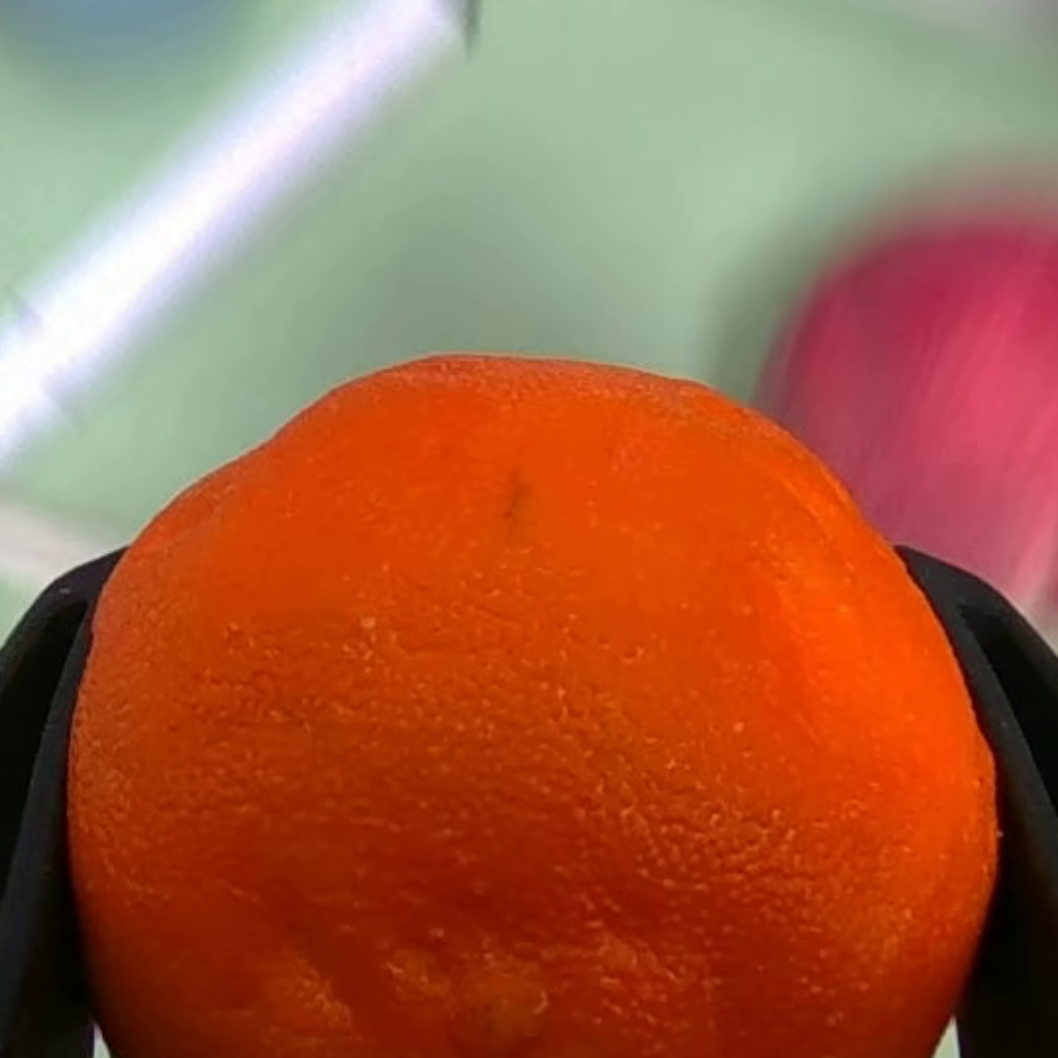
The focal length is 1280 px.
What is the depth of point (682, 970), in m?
0.08
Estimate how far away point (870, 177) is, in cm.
25.7
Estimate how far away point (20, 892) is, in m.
0.09
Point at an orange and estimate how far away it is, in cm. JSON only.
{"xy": [532, 833], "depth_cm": 7.8}
